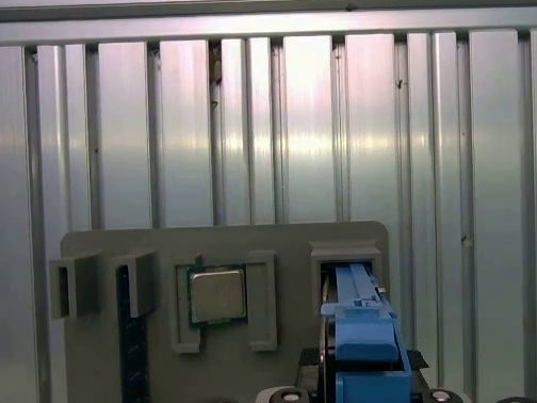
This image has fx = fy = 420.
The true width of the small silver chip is 0.033 m.
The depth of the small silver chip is 0.257 m.
